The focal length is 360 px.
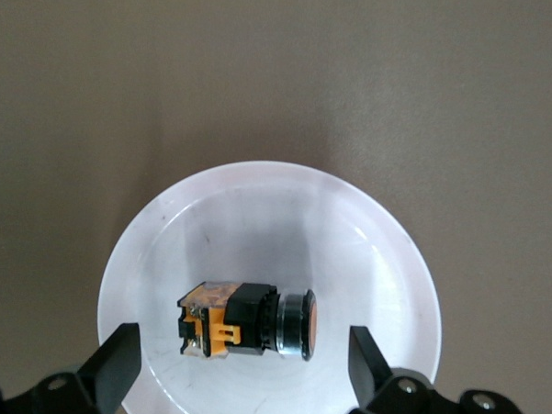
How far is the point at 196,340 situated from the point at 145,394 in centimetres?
6.8

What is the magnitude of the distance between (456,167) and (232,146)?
123 millimetres

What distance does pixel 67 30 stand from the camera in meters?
0.198

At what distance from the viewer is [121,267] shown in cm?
19.6

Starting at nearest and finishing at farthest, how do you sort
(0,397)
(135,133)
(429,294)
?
1. (0,397)
2. (429,294)
3. (135,133)

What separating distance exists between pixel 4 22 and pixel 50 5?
0.097 feet

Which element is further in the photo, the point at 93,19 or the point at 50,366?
the point at 50,366

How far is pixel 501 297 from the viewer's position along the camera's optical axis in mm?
199

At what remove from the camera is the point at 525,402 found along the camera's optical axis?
204 mm

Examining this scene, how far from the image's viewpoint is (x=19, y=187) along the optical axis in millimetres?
211

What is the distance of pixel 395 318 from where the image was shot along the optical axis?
0.199 metres

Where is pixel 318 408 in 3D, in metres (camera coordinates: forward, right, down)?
(0.209, 0.025, 0.118)

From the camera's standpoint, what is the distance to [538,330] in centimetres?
19.9

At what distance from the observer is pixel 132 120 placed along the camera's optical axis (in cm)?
20.2

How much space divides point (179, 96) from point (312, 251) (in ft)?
0.376

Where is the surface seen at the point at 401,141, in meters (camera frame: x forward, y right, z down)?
(0.193, 0.068, -0.035)

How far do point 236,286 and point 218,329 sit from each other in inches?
1.17

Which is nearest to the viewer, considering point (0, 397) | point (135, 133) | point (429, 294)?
point (0, 397)

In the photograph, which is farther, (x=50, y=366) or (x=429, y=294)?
(x=50, y=366)

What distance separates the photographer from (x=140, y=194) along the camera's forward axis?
0.206 m

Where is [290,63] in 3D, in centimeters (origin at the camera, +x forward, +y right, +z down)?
(19.2, 0.8, -7.8)

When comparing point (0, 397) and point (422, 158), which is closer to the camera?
point (0, 397)

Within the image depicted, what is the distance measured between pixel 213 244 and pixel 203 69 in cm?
9.8
